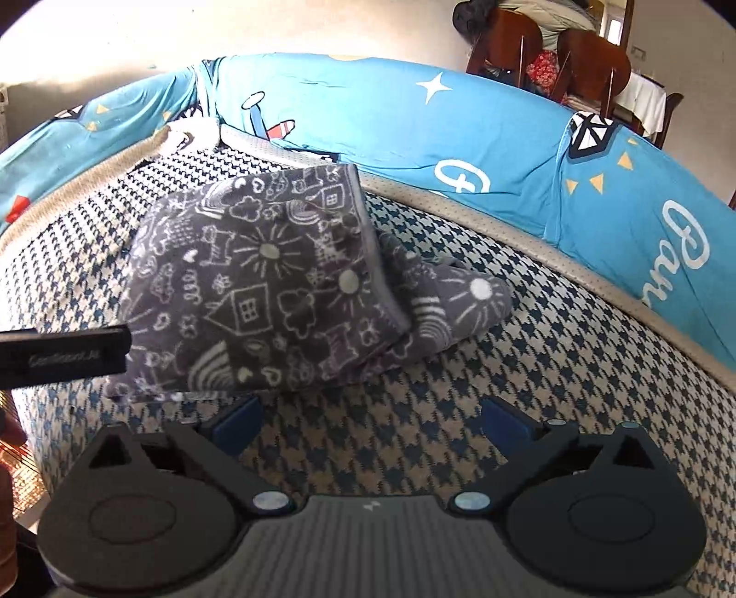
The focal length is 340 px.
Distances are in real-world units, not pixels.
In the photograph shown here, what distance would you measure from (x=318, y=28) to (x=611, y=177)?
110.4cm

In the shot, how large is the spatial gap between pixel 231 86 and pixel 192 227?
0.478m

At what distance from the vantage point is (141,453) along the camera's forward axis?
62mm

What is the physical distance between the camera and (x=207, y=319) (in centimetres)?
22.2

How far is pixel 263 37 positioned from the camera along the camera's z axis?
76.7 centimetres

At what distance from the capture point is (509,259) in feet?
1.143

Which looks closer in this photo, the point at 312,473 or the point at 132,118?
the point at 312,473

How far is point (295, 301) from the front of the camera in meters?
0.239

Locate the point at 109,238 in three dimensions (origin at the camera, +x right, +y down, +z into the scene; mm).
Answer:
(-342, -110, 349)

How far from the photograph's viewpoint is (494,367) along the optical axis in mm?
263

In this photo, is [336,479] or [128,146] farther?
[128,146]

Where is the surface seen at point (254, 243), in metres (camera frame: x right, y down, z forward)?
(-0.089, -0.061, 0.250)

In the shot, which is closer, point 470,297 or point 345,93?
point 470,297

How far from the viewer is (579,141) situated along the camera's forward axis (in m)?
0.292

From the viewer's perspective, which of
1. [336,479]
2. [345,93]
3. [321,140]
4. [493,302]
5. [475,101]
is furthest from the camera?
[321,140]

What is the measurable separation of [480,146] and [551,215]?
116 mm

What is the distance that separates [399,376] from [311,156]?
0.381 metres

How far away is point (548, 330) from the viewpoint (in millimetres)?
286

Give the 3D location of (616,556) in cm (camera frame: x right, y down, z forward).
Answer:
(3.8, 3.6, 3.4)

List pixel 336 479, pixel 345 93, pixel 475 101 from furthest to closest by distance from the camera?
1. pixel 345 93
2. pixel 475 101
3. pixel 336 479

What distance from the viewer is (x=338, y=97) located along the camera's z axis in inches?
16.89

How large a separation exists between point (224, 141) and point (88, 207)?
0.891 feet

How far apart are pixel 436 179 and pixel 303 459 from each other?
14.07 inches
